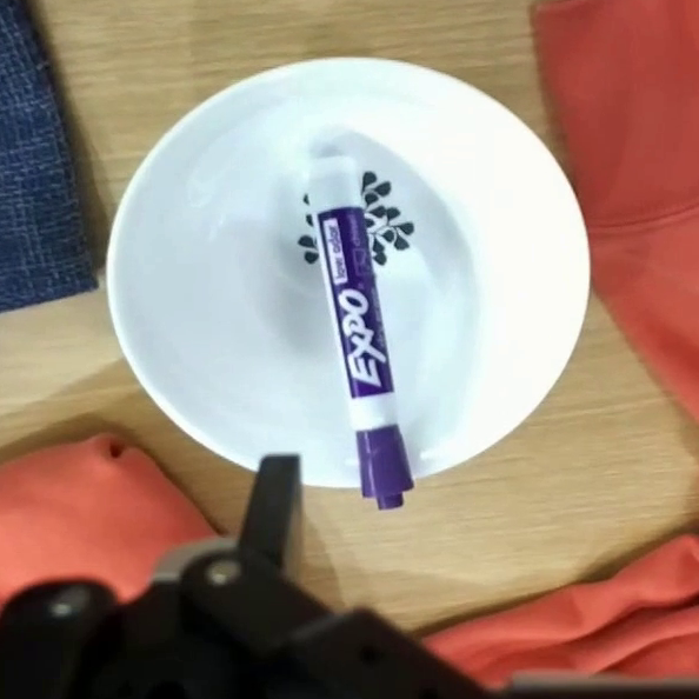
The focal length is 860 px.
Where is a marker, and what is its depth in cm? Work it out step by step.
Location: (339, 218)
Edges: (328, 155), (389, 507)
Span in the image = √((389 − 328)² + (507 − 155)²) = 357 px
Physical span ≈ 12.3 cm
Depth = focal length × physical span / span in the image = 860 × 12.3 / 357 = 29.6 cm
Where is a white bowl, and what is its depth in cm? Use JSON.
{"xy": [474, 218], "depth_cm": 30.2}
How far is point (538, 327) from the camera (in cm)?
28.9
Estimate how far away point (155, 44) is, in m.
0.29
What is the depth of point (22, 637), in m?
0.10
